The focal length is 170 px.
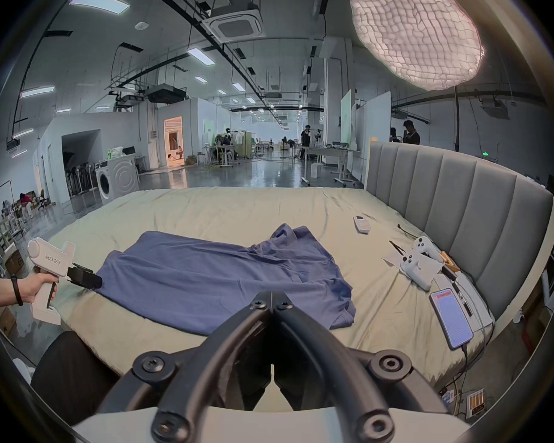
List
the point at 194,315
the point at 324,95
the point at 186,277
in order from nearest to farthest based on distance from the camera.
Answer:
the point at 194,315 < the point at 186,277 < the point at 324,95

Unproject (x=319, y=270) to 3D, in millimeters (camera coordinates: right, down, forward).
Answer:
(105, 120, 406)

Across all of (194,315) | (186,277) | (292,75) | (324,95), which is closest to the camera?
(194,315)

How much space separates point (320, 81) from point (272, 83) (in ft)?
7.237

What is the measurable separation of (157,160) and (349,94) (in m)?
7.758

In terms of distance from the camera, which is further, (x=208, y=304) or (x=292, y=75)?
(x=292, y=75)

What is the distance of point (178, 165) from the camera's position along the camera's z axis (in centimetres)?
631.9

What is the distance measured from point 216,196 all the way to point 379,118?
2.956 m

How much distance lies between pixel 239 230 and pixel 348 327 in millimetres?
452

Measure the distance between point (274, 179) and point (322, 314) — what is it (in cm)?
365.0

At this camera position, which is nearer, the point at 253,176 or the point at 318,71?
the point at 253,176

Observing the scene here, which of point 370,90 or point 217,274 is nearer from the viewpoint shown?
point 217,274

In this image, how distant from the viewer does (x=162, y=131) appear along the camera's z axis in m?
5.839

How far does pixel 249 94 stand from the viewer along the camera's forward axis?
6145mm

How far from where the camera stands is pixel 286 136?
22.163 feet

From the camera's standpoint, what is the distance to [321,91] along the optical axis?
5.842 metres

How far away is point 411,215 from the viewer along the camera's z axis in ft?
2.093

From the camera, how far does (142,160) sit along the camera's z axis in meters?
5.696

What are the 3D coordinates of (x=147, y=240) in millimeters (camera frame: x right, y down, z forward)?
(-455, 70, 496)

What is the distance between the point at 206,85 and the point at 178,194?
25.150ft

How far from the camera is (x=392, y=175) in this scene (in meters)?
0.772

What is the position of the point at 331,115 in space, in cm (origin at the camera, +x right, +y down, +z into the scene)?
(186.7, -359.4, 500.4)

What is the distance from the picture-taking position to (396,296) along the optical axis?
31.6 cm
